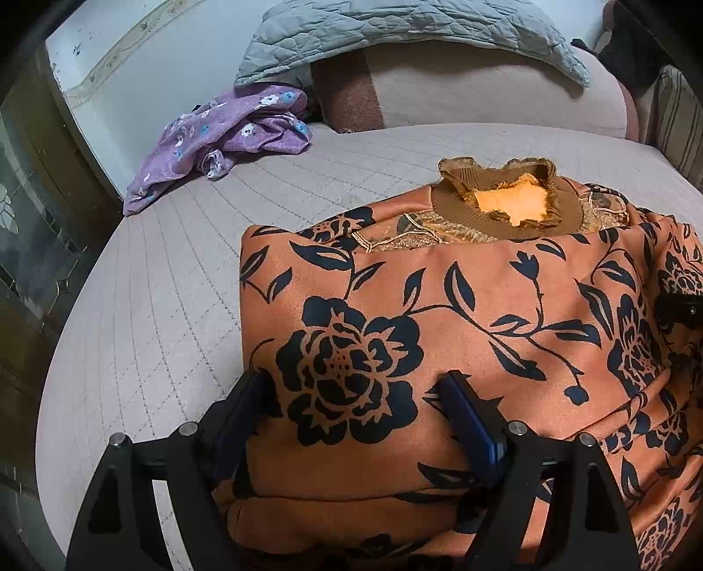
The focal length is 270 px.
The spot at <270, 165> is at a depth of 0.299 m.
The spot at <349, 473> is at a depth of 0.091 m.
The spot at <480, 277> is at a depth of 0.141 m.
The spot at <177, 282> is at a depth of 0.201 m.
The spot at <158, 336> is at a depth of 0.168 m.
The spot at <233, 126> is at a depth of 0.296 m.
